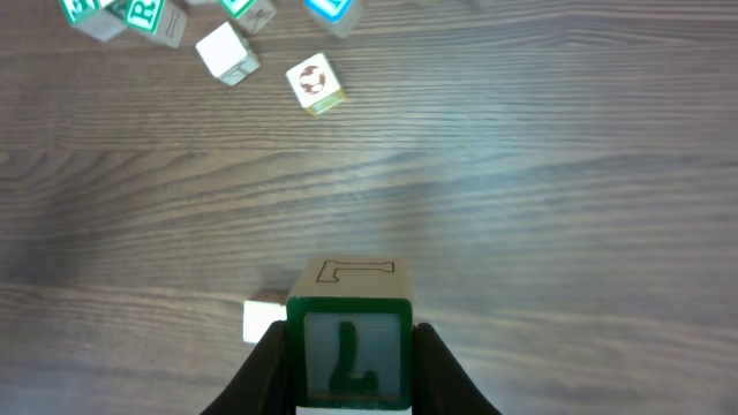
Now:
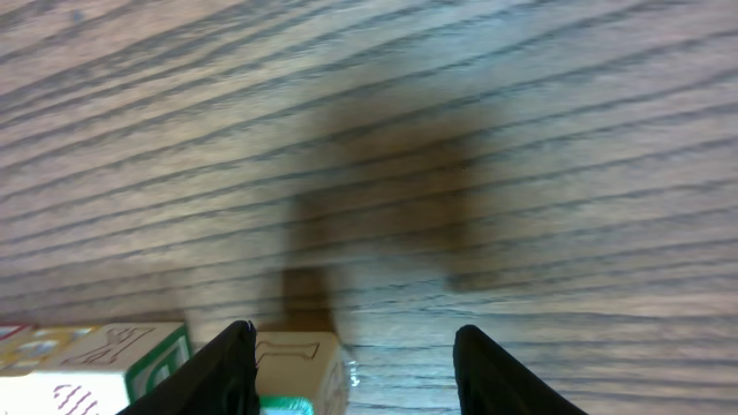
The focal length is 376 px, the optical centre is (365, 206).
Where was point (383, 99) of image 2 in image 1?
[467, 225]
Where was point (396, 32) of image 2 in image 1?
[475, 204]
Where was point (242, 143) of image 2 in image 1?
[410, 232]
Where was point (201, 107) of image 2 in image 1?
[396, 216]
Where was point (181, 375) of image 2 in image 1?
on the gripper
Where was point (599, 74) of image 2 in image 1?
[544, 229]
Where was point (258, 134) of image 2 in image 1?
[417, 230]
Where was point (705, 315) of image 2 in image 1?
[578, 323]
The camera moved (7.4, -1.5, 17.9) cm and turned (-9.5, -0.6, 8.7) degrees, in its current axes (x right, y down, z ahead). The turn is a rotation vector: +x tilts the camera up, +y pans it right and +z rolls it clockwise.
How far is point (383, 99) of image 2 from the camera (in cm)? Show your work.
In image 1: (467, 225)
Lens distortion: small
With the camera's turn undone = (467, 225) rotated by (9.5, 0.6, -8.7) degrees = (469, 146)
Shift in x = 469 − 383 = 86 px
Pixels from centre = 469 − 365 = 104 px
Depth = (focal length × move right − pixels from centre × move ahead) ÷ shift = (376 × 7.4 − 104 × 17.9) ÷ 86 = (2782.4 − 1861.6) ÷ 86 = 920.8 ÷ 86 = 10.7 cm
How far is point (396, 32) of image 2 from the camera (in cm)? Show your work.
In image 1: (475, 204)
Lens distortion: small
With the camera's turn undone = (475, 204) rotated by (9.5, 0.6, -8.7) degrees = (475, 124)
Shift in y = 124 − 32 = 92 px
Pixels from centre = 124 − 206 = -82 px
Depth = (focal length × move down − pixels from centre × move ahead) ÷ shift = (376 × (-1.5) − (-82) × 17.9) ÷ 92 = (-564 − (-1467.8)) ÷ 92 = 903.8 ÷ 92 = 9.8 cm
